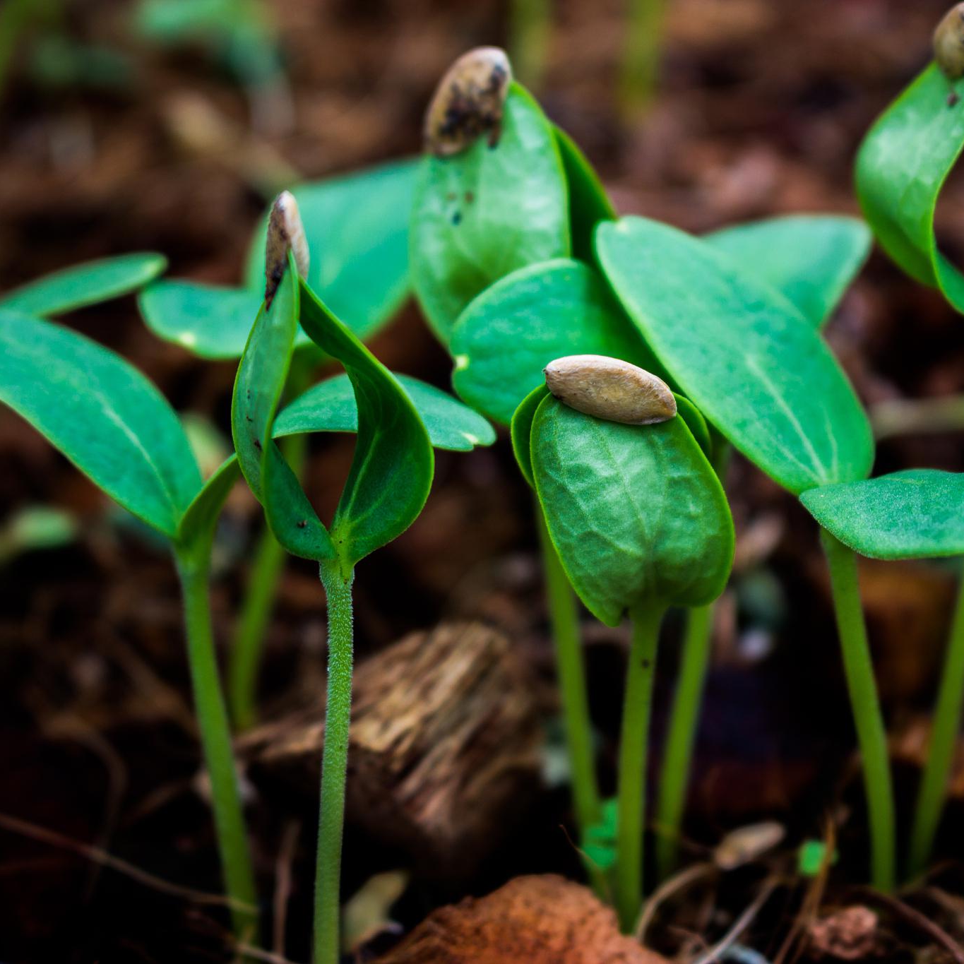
What would a ruler say the seedling near 558,320 is, lengthwise? Roughly is fine. Write numbers in words.
=> Three inches.
How far is the seedling near 558,320 from where the picture was taken? Roughly is fine. Write numbers in words.
=> Five inches.
